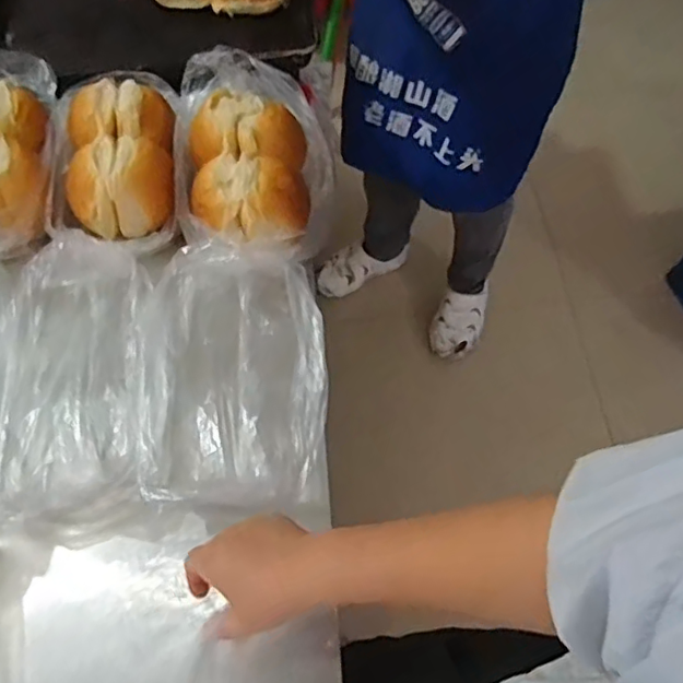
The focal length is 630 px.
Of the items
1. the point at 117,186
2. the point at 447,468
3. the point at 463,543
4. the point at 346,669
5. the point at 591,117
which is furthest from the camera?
the point at 591,117

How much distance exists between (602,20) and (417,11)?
1158 mm

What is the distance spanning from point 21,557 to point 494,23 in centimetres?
93.7

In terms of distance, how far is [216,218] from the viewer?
79.4 centimetres

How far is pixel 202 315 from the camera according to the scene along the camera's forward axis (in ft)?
2.697

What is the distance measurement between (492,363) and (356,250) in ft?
1.544

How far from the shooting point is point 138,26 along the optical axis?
1.175m

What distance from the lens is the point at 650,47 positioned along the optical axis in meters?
1.823

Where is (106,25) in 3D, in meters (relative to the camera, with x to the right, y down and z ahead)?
(-0.443, -0.594, 1.165)

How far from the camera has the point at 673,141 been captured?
183.2cm

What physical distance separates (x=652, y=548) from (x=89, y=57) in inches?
49.79

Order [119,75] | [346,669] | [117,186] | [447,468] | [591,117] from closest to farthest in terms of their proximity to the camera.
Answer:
[346,669]
[117,186]
[119,75]
[447,468]
[591,117]

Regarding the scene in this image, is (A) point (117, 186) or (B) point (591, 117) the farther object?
(B) point (591, 117)

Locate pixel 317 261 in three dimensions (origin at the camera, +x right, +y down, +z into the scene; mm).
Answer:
(-68, -218, 1725)

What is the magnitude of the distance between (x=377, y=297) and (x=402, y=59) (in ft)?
2.541

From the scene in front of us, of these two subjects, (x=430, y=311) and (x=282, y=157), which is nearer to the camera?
(x=282, y=157)

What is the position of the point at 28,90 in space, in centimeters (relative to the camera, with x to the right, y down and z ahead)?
(-49.5, -39.8, 97.6)

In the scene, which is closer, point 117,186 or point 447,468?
point 117,186

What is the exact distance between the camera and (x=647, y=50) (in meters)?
1.826

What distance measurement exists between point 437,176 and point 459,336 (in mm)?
531

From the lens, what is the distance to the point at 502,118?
1.023m

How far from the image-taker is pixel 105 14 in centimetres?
116.0

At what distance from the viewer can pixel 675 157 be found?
1.843m
